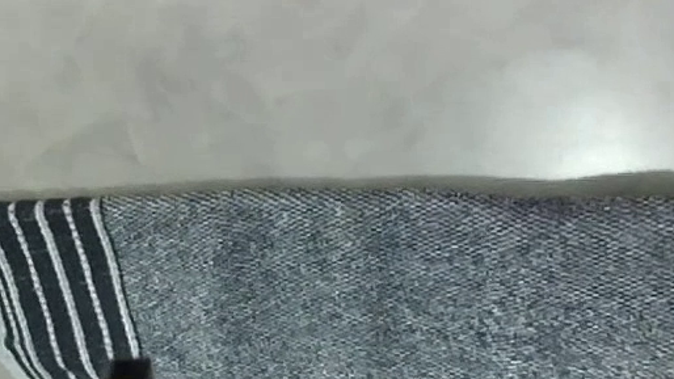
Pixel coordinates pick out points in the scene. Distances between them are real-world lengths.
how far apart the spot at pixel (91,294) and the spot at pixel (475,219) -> roughly 258 mm
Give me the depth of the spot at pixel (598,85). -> roughly 538 mm
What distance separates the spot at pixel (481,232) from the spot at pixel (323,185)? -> roughly 98 mm
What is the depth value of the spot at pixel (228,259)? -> roughly 597 mm
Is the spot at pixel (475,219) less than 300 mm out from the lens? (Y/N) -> N
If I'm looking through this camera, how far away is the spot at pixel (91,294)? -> roughly 628 mm
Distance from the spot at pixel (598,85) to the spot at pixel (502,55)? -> roughly 53 mm
